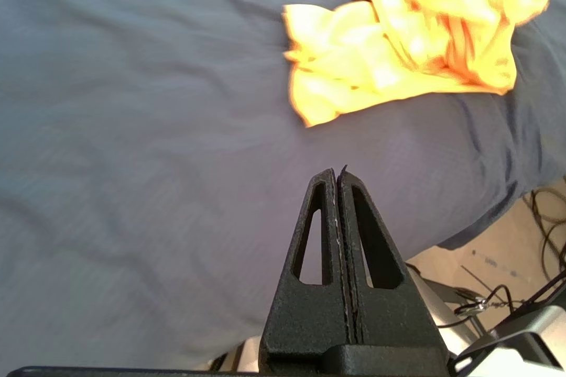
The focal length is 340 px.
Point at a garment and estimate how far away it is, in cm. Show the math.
Position in the image: (400, 53)
Edge pixels: (291, 66), (512, 53)
Span in the image = √((512 − 291)² + (66 − 53)²) = 221 px
Real span ≈ 25.5 cm
Depth = focal length × real span / span in the image = 340 × 25.5 / 221 = 39.2 cm
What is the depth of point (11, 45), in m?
0.298
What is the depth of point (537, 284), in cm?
109.5
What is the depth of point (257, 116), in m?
0.347
